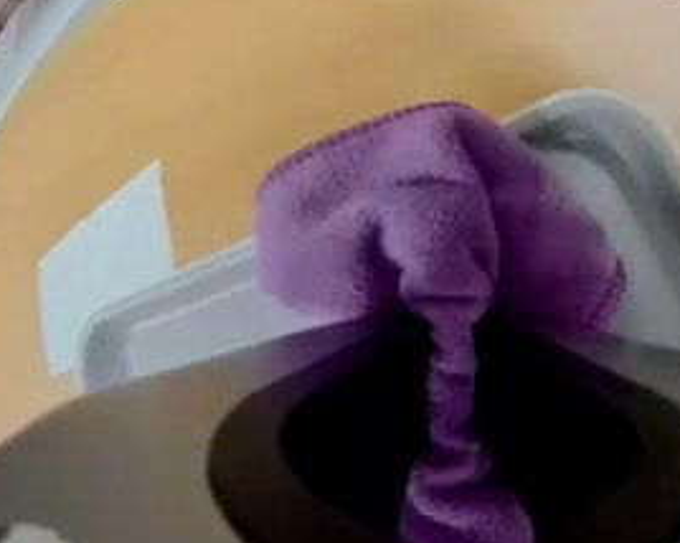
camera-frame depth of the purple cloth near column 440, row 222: 3.9 inches
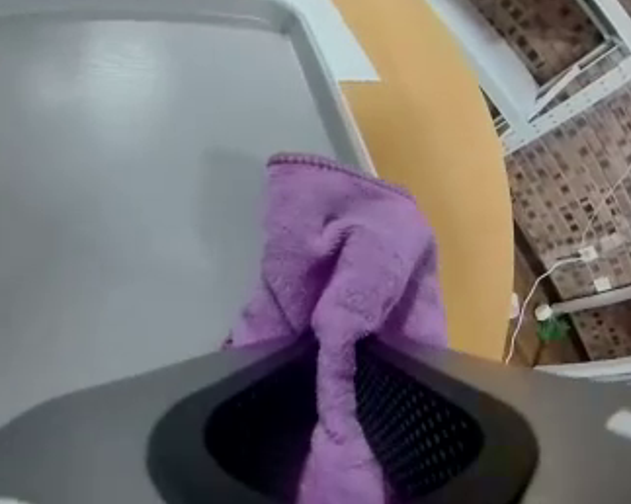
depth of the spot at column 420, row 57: 10.5 inches
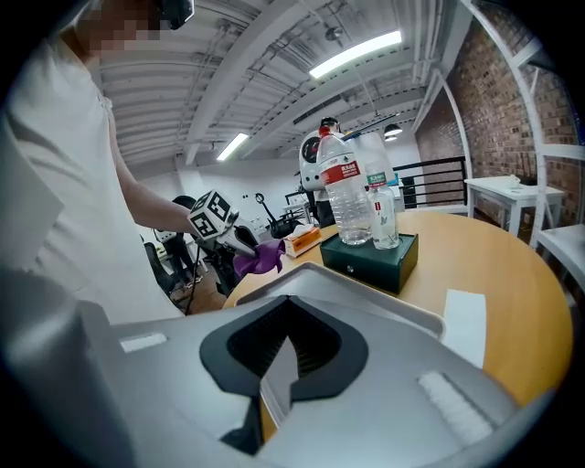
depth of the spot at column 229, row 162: 147.1 inches
